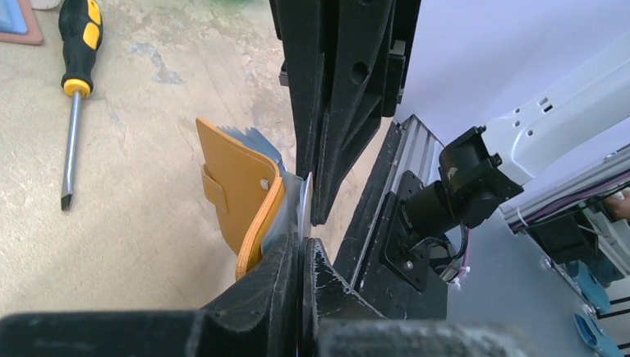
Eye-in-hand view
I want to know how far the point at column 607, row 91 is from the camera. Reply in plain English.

It's about 30.1 cm away.

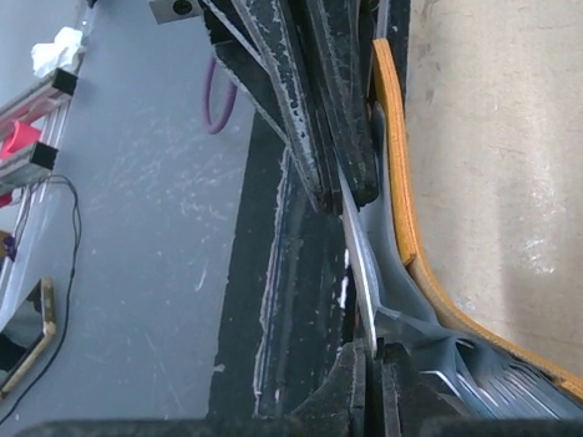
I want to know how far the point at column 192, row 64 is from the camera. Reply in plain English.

It's about 55.3 cm away.

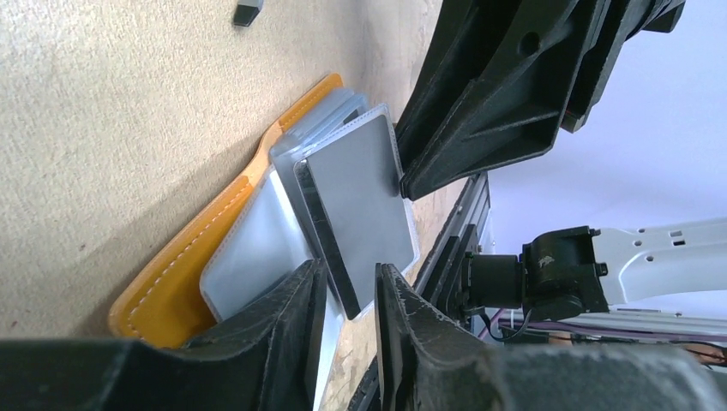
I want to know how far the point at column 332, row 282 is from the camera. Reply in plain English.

It's about 16.4 cm away.

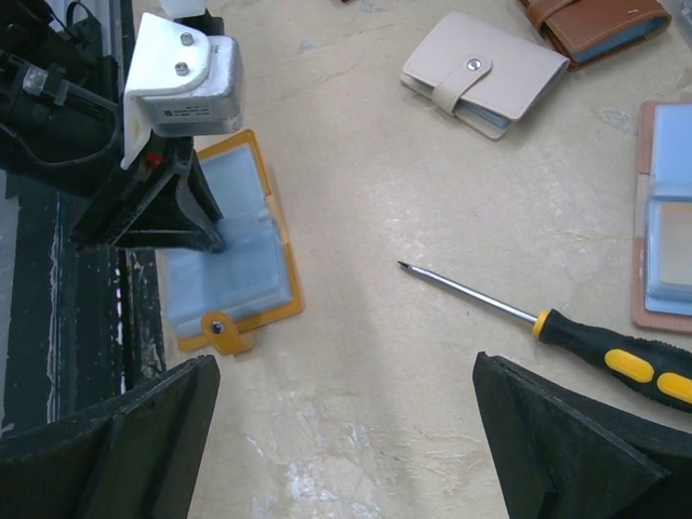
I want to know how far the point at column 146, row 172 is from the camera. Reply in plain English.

It's about 24.0 cm away.

